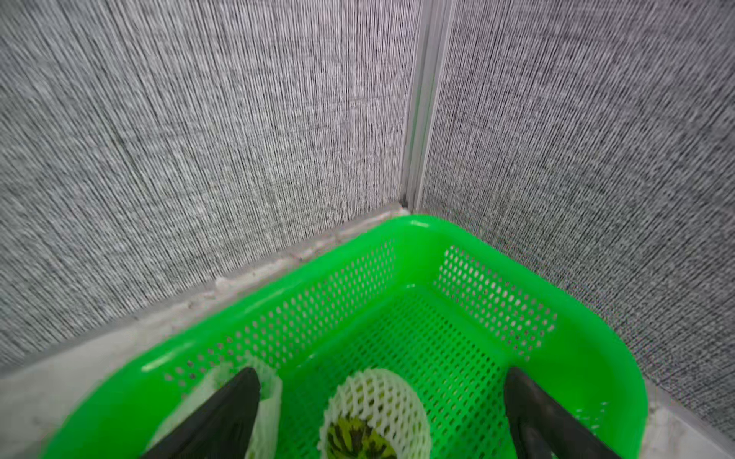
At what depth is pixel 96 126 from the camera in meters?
0.241

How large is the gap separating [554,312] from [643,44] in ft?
0.845

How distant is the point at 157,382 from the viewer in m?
0.182

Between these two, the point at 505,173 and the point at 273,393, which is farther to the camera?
the point at 505,173

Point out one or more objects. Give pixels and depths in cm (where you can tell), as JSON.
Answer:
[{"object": "white foam net", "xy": [374, 400]}, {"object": "green basket", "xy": [553, 303], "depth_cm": 24.5}]

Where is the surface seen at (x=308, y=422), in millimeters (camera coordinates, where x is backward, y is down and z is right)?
(-236, 162, -62)

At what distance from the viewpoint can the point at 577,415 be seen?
217 millimetres

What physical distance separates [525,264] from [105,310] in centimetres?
58.3

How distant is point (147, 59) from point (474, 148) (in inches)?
16.39

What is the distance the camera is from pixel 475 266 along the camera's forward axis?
294mm

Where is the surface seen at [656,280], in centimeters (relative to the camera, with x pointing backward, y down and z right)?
(-30.0, 5.1, 32.9)

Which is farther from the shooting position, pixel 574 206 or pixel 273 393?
pixel 574 206

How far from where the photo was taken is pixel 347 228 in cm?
47.1

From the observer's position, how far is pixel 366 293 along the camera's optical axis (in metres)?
0.313

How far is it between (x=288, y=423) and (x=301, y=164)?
302 mm

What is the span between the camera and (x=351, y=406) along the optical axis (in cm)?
16.8

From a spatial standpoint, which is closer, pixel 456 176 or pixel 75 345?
pixel 75 345

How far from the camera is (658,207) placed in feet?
0.913
